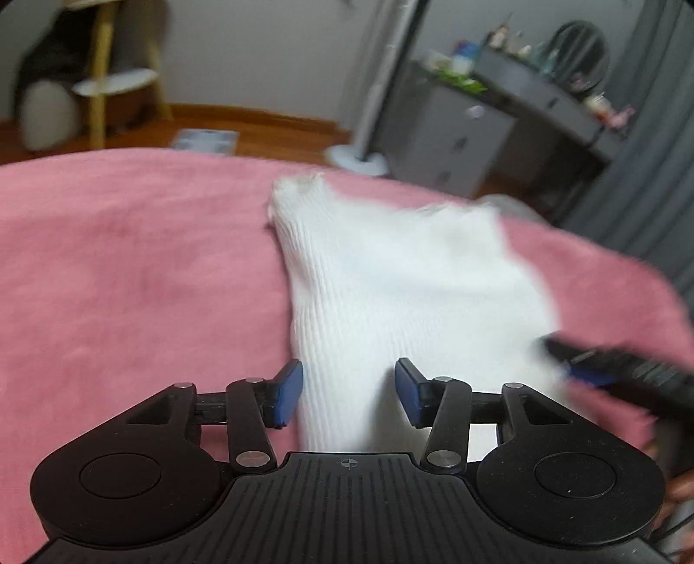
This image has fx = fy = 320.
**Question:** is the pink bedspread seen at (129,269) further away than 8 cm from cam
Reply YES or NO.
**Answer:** YES

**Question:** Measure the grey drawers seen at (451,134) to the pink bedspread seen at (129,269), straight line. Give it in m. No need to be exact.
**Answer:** 1.27

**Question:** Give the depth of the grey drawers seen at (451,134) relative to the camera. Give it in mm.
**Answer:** 1156

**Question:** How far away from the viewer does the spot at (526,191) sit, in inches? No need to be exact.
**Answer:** 75

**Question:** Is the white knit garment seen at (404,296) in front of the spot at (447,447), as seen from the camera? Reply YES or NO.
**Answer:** NO

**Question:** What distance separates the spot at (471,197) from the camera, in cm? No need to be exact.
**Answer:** 142

